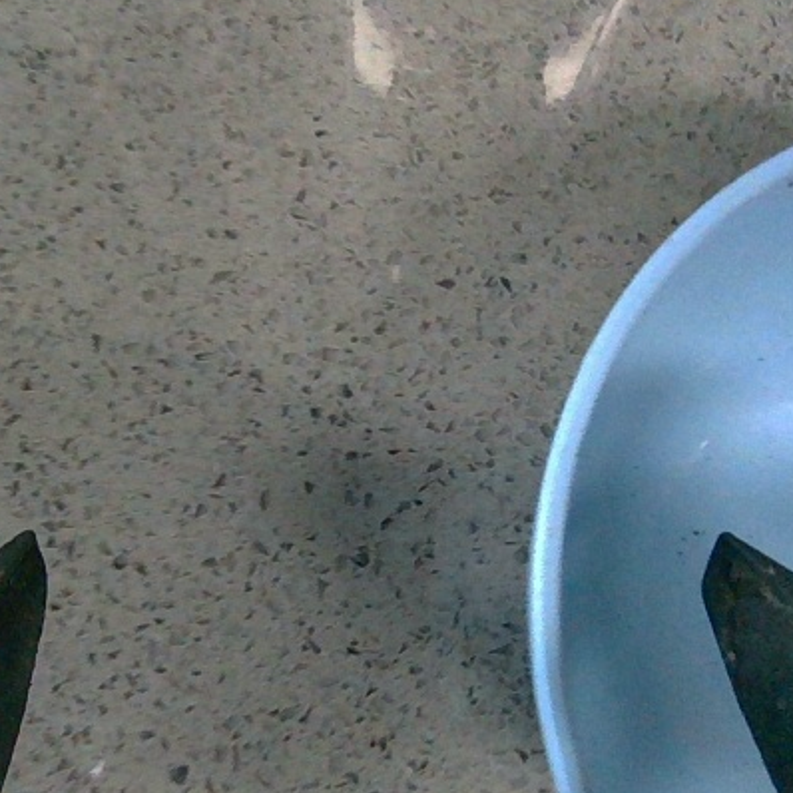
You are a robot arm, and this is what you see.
The blue bowl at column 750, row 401 is located 0.087m from the end effector's fingertips.
